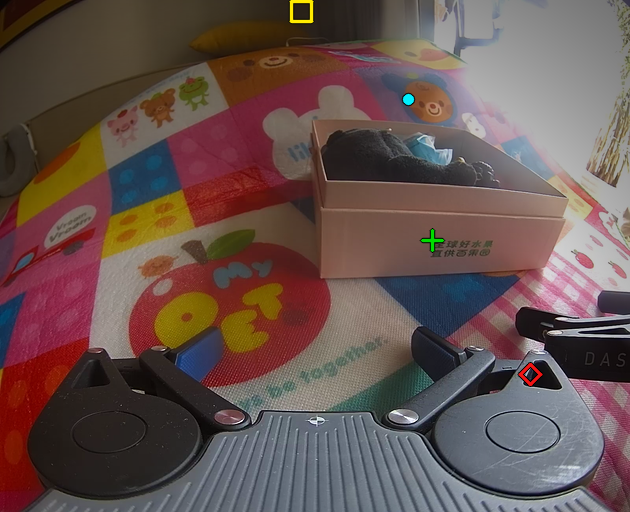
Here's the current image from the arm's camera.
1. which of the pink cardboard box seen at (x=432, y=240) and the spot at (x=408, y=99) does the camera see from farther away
spot at (x=408, y=99)
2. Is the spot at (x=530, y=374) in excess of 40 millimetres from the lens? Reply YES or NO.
YES
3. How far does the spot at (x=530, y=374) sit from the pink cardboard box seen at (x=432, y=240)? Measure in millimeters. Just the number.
121
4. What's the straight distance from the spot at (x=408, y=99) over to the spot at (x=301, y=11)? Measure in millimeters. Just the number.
938
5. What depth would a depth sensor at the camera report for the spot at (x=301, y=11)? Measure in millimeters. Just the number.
880
